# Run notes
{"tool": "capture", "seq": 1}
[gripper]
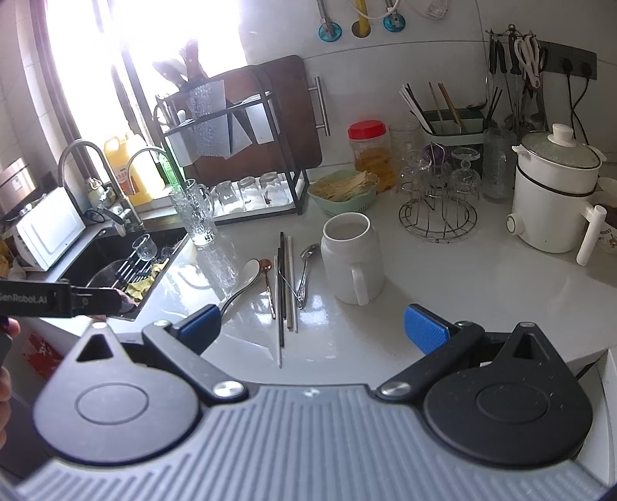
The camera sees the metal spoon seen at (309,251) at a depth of 557 millimetres.
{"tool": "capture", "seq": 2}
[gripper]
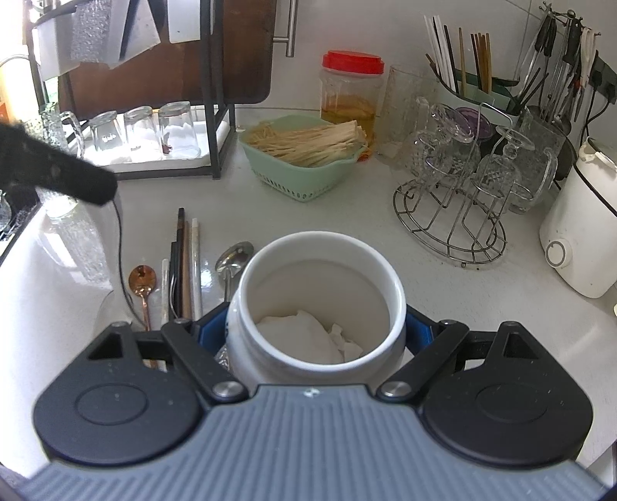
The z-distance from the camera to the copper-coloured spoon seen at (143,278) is 236 millimetres.
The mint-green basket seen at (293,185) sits 314 millimetres from the camera.
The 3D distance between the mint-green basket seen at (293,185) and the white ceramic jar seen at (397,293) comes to 235 millimetres.
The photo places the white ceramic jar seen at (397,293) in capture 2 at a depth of 99 millimetres.
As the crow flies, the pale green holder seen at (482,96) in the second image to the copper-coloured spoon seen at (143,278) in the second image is 521 millimetres.
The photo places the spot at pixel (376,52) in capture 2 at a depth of 389 millimetres.
